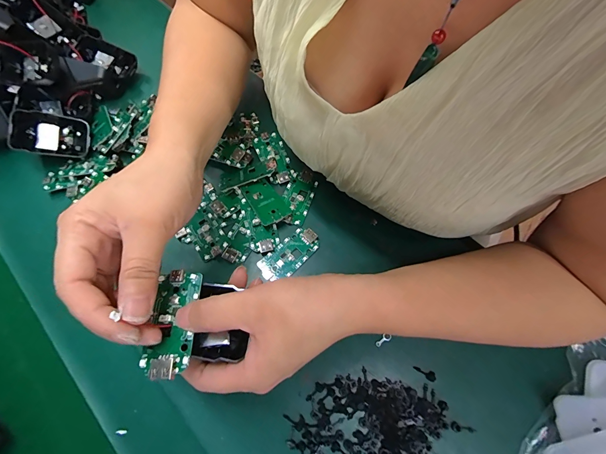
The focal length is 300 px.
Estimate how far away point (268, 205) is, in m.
0.31
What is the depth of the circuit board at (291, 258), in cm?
29.4
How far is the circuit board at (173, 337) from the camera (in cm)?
18.6
